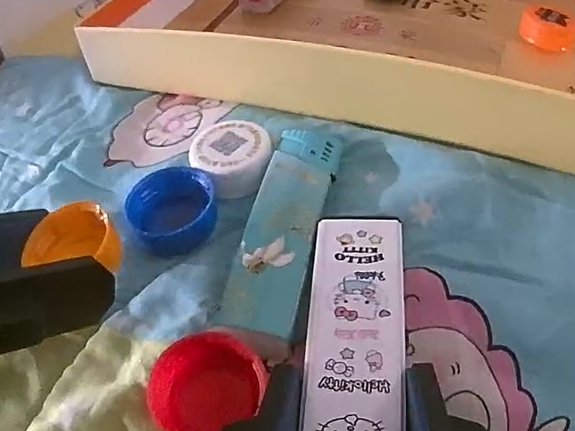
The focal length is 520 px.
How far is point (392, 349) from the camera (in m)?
0.125
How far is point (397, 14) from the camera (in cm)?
24.9
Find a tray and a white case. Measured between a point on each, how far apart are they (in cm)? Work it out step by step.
Tray: pixel (417, 93), depth ≈ 17.4 cm
White case: pixel (356, 351), depth ≈ 12.5 cm
Offset in the image plane ≈ 8.2 cm
Depth offset = 17.4 − 12.5 = 4.9 cm
Straight-line distance = √(offset in the image plane² + depth offset²) = √(8.2² + 4.9²) = 9.6 cm
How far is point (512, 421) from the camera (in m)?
0.122
